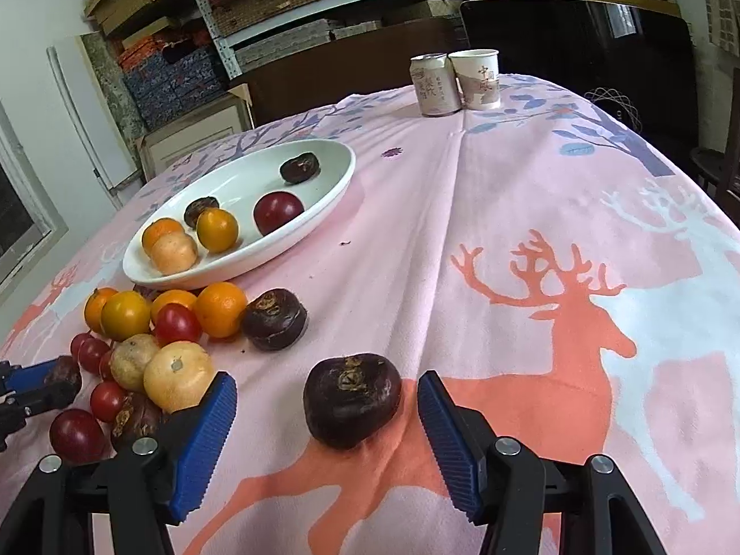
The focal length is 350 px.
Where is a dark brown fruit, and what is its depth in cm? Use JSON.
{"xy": [353, 394], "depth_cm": 14.0}
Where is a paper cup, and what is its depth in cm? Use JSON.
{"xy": [475, 65], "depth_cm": 36.6}
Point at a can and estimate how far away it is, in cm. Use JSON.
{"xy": [434, 80], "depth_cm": 40.7}
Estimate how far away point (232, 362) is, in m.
0.21
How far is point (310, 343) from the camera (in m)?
0.19
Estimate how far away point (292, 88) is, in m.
1.19
